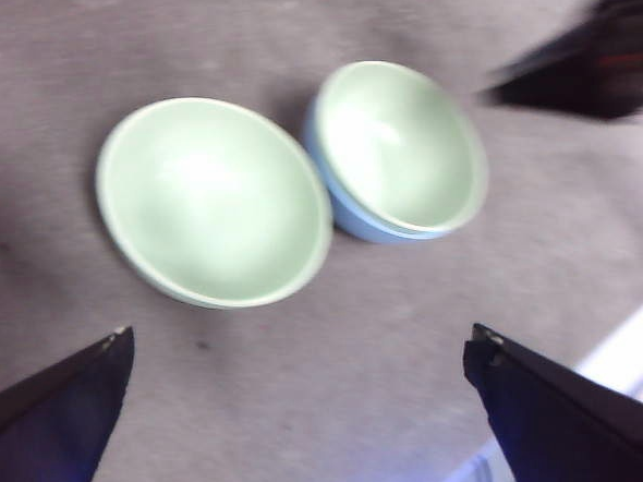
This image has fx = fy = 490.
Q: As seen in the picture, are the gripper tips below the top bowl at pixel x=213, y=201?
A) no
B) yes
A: B
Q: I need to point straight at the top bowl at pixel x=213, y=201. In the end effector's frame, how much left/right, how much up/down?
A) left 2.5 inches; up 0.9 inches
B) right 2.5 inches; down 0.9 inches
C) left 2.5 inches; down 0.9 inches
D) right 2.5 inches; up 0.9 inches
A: C
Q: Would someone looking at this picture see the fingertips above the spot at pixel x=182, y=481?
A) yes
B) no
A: A
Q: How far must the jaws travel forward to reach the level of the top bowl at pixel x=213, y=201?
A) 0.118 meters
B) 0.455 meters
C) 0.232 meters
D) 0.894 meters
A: C
